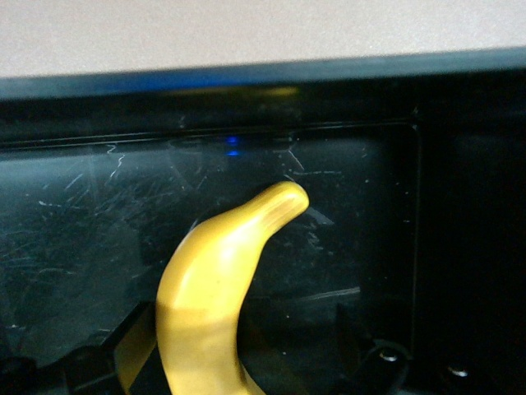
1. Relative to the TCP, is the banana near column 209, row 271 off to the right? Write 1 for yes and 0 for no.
0
